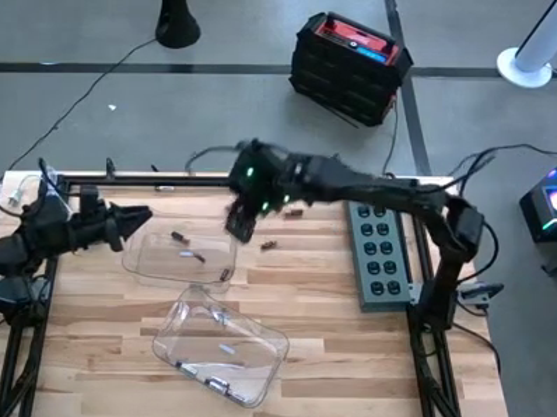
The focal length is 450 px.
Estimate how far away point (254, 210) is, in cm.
87.0
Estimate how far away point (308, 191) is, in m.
0.73
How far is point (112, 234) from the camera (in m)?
0.79
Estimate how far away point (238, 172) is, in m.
0.84
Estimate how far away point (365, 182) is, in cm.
71.2
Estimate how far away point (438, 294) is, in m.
0.88
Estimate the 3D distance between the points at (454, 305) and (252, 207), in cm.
49.2
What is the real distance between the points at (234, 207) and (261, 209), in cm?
5.7
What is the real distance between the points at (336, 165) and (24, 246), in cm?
56.7
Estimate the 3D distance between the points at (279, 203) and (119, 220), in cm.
29.5
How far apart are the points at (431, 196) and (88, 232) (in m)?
0.59
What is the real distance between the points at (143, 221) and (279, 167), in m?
0.29
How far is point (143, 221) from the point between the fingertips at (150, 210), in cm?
3.6
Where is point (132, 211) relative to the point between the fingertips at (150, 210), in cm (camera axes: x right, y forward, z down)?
-3.8, 0.8, 0.2
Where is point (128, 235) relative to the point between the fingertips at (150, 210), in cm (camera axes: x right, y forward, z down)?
-3.7, -3.8, 5.2
